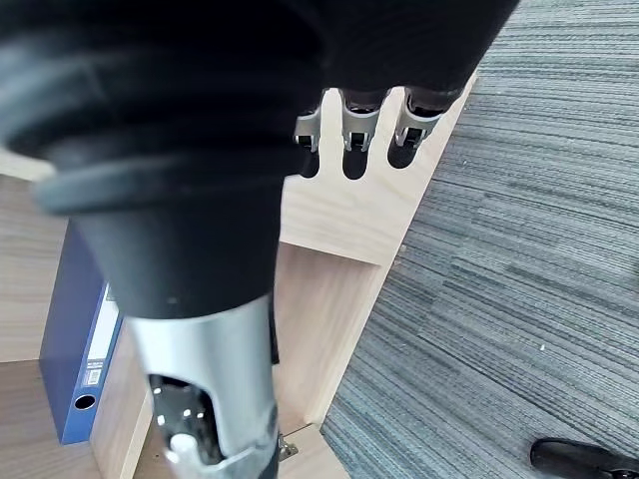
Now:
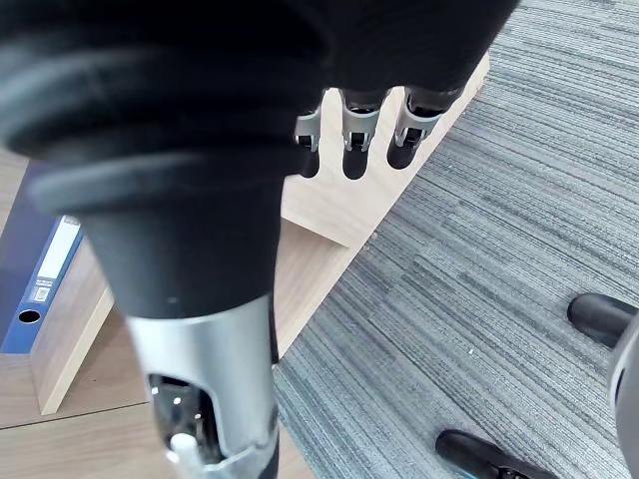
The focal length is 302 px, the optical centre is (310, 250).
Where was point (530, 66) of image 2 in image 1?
[520, 48]
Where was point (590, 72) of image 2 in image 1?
[584, 38]
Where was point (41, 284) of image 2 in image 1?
[92, 367]
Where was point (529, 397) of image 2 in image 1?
[623, 385]
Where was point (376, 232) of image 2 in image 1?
[404, 243]
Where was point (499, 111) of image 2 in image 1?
[501, 98]
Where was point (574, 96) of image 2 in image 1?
[575, 64]
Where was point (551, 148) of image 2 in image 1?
[567, 119]
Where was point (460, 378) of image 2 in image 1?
[538, 379]
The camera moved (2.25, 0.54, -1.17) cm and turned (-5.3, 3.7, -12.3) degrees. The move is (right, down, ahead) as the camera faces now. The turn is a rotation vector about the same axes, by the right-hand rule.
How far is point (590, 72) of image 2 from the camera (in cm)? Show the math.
Same point in image 1: (584, 38)
Lens distortion: too large to triangulate
Estimated depth ≈ 54.4 cm
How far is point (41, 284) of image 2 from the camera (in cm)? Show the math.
Same point in image 1: (92, 367)
Lens distortion: small
Corrected for the turn = (92, 367) rotated by (5.3, -3.7, 12.3) degrees = (49, 289)
Shift in x = 49 − 41 = 8 px, too small to triangulate
Estimated depth ≈ 43.5 cm
